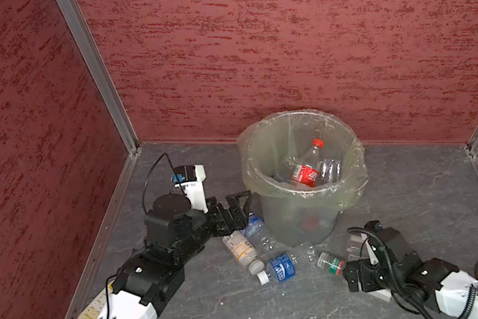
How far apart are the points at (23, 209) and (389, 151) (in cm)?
102.9
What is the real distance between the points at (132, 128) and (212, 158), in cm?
29.8
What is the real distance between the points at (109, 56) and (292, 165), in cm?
61.0
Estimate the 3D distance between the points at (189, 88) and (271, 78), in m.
0.255
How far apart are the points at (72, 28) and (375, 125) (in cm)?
91.9
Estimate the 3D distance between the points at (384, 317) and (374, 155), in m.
0.537
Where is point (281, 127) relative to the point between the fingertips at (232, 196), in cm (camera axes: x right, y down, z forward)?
10.1, -16.7, 15.6
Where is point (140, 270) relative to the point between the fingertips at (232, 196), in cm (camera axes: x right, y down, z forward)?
-10.2, 10.0, -21.8
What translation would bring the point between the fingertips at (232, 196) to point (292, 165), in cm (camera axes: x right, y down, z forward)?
13.1, -7.2, 21.9
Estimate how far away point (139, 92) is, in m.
1.114
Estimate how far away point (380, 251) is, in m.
0.681
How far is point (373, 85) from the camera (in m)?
1.082
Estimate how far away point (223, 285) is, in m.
0.925
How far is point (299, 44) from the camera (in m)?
0.975
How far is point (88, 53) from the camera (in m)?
0.985
